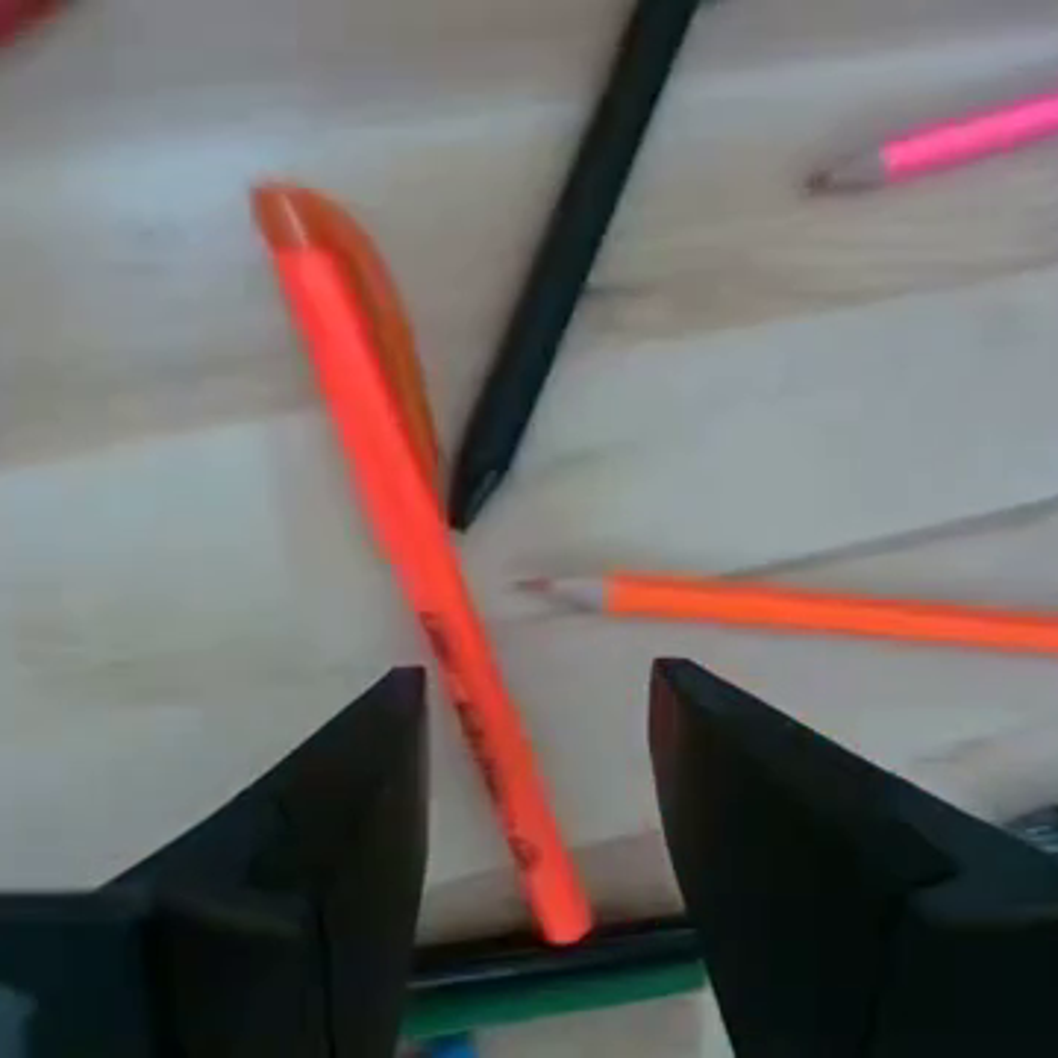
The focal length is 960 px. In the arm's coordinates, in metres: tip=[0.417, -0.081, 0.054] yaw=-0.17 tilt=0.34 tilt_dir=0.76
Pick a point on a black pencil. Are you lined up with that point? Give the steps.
Black pencil: pixel (571, 236)
Spot straight below the gripper: (446, 630)
Error right in the image ≈ 0.022 m
Error up in the image ≈ 0.066 m
Image right, in the arm's axes = (cos(yaw), sin(yaw)) = (cos(-0.17), sin(-0.17)) = (0.986, -0.169)
Image up, in the arm's axes = (-sin(yaw), cos(yaw)) = (0.169, 0.986)
Move = error right × image right + error up × image up = 0.022 × (0.986, -0.169) + 0.066 × (0.169, 0.986) = (0.033, 0.061) m
Goal = tip + move = (0.417, -0.081) + (0.033, 0.061) = (0.450, -0.020) m
Distance to move = √(0.033² + 0.061²) = 0.069 m
Lined up (within 0.02 m)? 0.069 ≥ 0.02, so no
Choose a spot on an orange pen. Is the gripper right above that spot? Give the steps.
Orange pen: pixel (383, 442)
Spot straight below the gripper: (446, 630)
Error right in the image ≈ -0.010 m
Error up in the image ≈ 0.031 m
Image right, in the arm's axes = (cos(yaw), sin(yaw)) = (cos(-0.17), sin(-0.17)) = (0.986, -0.169)
Image up, in the arm's axes = (-sin(yaw), cos(yaw)) = (0.169, 0.986)
Move = error right × image right + error up × image up = -0.010 × (0.986, -0.169) + 0.031 × (0.169, 0.986) = (-0.005, 0.032) m
Goal = tip + move = (0.417, -0.081) + (-0.005, 0.032) = (0.412, -0.049) m
Distance to move = √((-0.005)² + 0.032²) = 0.032 m
Lined up (within 0.02 m)? 0.032 ≥ 0.02, so no
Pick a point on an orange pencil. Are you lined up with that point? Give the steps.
Orange pencil: pixel (938, 624)
Spot straight below the gripper: (446, 630)
Error right in the image ≈ 0.092 m
Error up in the image ≈ -0.003 m
Image right, in the arm's axes = (cos(yaw), sin(yaw)) = (cos(-0.17), sin(-0.17)) = (0.986, -0.169)
Image up, in the arm's axes = (-sin(yaw), cos(yaw)) = (0.169, 0.986)
Move = error right × image right + error up × image up = 0.092 × (0.986, -0.169) + (-0.003) × (0.169, 0.986) = (0.090, -0.019) m
Goal = tip + move = (0.417, -0.081) + (0.090, -0.019) = (0.507, -0.100) m
Distance to move = √(0.090² + (-0.019)²) = 0.092 m
Lined up (within 0.02 m)? 0.092 ≥ 0.02, so no
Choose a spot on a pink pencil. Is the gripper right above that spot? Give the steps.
Pink pencil: pixel (1056, 104)
Spot straight below the gripper: (446, 630)
Error right in the image ≈ 0.114 m
Error up in the image ≈ 0.093 m
Image right, in the arm's axes = (cos(yaw), sin(yaw)) = (cos(-0.17), sin(-0.17)) = (0.986, -0.169)
Image up, in the arm's axes = (-sin(yaw), cos(yaw)) = (0.169, 0.986)
Move = error right × image right + error up × image up = 0.114 × (0.986, -0.169) + 0.093 × (0.169, 0.986) = (0.128, 0.072) m
Goal = tip + move = (0.417, -0.081) + (0.128, 0.072) = (0.545, -0.009) m
Distance to move = √(0.128² + 0.072²) = 0.147 m
Lined up (within 0.02 m)? 0.147 ≥ 0.02, so no
